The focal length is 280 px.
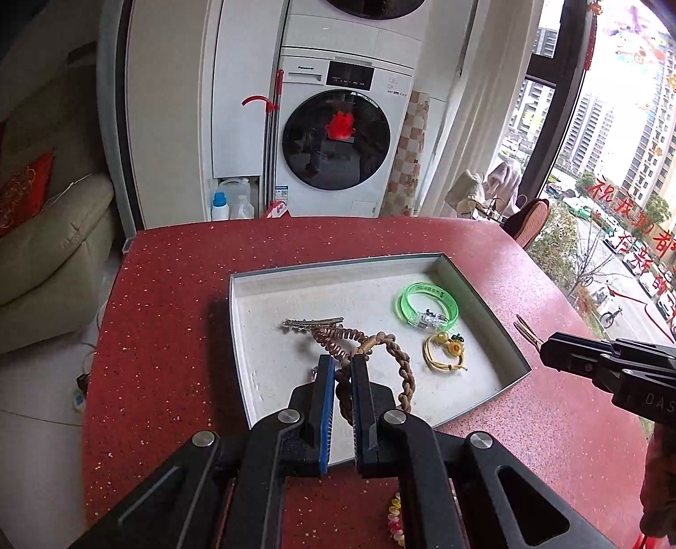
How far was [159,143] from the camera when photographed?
0.687 meters

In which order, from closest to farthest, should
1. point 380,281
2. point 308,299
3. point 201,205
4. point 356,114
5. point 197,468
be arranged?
point 197,468
point 308,299
point 380,281
point 201,205
point 356,114

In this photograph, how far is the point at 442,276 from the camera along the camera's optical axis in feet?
1.245

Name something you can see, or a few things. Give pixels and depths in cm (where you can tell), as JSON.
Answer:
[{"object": "braided tan bracelet", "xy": [404, 363]}, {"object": "grey tray", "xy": [502, 335], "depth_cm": 28.7}]

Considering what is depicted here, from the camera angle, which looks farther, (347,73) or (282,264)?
(347,73)

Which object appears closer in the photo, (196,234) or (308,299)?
(308,299)

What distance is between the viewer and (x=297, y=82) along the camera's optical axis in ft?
2.998

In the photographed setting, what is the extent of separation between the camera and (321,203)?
4.437 ft

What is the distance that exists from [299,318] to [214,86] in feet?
3.567

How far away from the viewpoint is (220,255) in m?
0.363

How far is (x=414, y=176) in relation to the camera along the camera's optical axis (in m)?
1.416

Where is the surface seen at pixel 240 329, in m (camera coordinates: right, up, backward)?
(-0.103, -0.057, -0.276)

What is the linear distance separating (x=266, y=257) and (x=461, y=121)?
118.2cm

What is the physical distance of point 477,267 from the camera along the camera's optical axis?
43.6 cm

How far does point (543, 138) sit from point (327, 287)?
3.970ft

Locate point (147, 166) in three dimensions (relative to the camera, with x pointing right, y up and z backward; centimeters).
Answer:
(-64.3, 37.7, -72.4)

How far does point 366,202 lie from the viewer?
1.419 m

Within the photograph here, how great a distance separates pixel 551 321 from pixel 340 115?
1.094 metres
